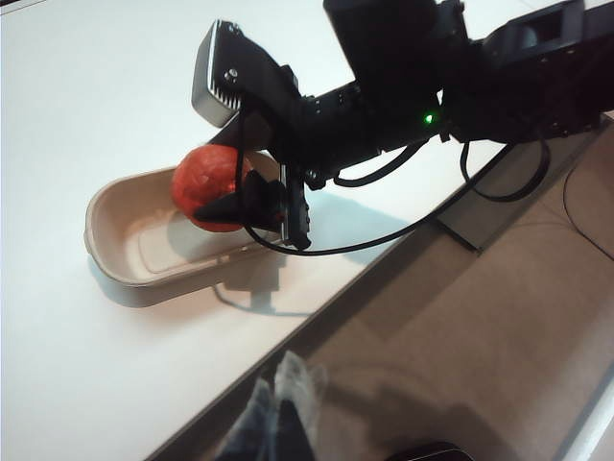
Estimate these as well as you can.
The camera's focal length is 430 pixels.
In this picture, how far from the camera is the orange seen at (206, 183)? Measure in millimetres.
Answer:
The depth is 343mm.
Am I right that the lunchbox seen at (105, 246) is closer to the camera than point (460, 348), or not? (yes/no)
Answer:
Yes.
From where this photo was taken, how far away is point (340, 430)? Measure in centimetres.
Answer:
Maybe 106.6cm.
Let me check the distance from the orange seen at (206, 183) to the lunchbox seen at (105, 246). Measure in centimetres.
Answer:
It comes to 12.3cm.
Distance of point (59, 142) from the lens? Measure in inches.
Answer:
I'd say 18.7in.
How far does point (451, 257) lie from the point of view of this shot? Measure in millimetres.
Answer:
Point (451, 257) sits about 1332mm away.
